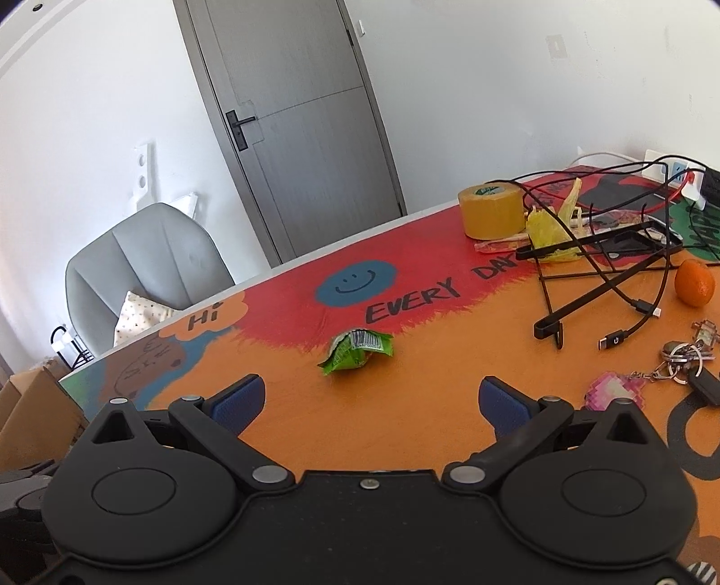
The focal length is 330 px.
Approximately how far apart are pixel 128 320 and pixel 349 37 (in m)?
1.68

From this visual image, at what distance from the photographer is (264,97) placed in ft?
4.74

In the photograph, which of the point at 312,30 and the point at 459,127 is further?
the point at 312,30

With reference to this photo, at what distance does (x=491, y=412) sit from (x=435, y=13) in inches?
44.63

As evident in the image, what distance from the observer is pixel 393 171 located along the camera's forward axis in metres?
1.82

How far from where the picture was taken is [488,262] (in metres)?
0.33

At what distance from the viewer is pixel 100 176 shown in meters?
1.31

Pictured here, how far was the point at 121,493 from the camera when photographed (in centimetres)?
4.0

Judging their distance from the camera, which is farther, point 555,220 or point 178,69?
point 178,69

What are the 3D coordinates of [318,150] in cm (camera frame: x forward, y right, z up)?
(166.0, -27.2, 77.8)

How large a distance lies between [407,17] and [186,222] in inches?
40.52

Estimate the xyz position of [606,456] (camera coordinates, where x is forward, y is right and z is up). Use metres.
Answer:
(0.052, 0.050, -0.034)

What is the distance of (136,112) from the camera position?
124.2cm

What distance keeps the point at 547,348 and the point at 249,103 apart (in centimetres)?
175.5

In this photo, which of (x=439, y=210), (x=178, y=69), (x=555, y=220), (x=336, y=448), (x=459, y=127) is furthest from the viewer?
(x=178, y=69)

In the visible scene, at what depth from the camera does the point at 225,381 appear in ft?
0.95

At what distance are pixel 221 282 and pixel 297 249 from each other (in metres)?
1.07

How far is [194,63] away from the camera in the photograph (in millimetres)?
1231

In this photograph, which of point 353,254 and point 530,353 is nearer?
point 530,353

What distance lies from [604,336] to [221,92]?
1.83 m

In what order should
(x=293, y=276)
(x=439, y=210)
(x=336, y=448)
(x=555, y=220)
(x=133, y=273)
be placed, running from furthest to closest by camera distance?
(x=133, y=273) → (x=439, y=210) → (x=293, y=276) → (x=555, y=220) → (x=336, y=448)

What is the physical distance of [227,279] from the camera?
33.72 inches

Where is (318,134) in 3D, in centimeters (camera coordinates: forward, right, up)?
(161.9, -27.0, 85.5)
